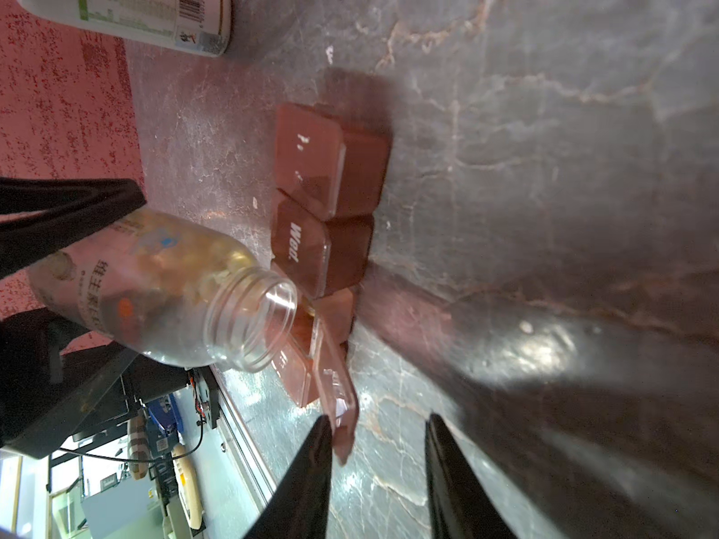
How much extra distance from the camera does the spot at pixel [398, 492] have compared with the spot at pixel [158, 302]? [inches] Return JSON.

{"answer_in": 1.1}

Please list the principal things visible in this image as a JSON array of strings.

["clear plastic bottle with a printed label", "reddish-brown pill organiser with an open lid", "white bottle with a barcode", "grey marbled surface", "black gripper fingers", "red patterned surface", "black cable"]

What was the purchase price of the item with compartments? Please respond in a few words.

The photo cannot tell.

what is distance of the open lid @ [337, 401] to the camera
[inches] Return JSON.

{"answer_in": 4.3}

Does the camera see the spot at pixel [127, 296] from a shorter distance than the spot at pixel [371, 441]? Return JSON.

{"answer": true}

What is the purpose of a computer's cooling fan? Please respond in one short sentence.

It moves air to carry heat away from the internal components.

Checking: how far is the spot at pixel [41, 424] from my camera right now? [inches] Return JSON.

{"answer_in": 4.8}

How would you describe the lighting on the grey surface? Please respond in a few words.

Uneven, with glare and dark shadows.

